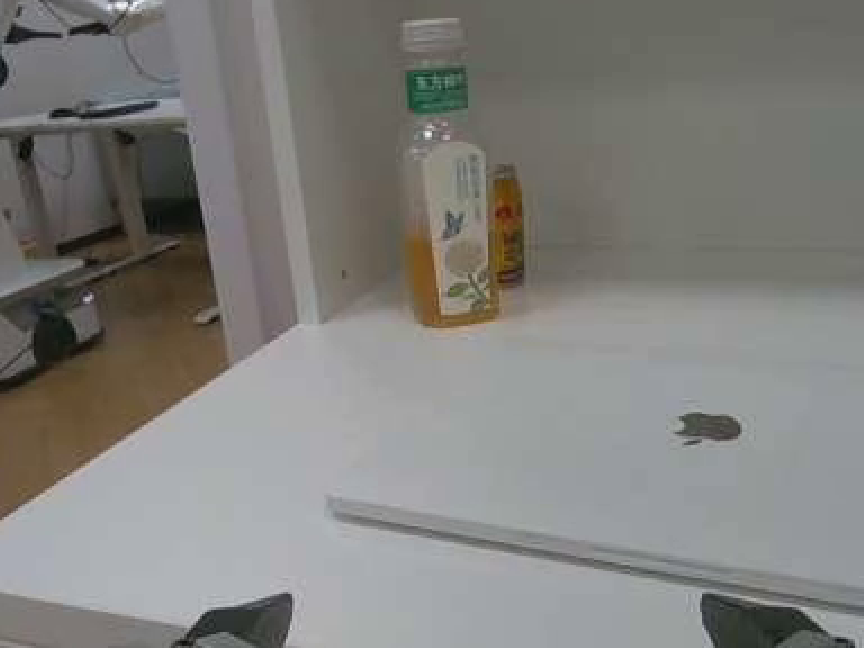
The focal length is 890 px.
I need the width of the orange juice bottle at 442,165.
5.6 centimeters.
Give the true size of the orange juice bottle at 442,165 along its longest axis.
19.9 centimeters.
Range to the orange juice bottle at 442,165?
58.6 centimeters.
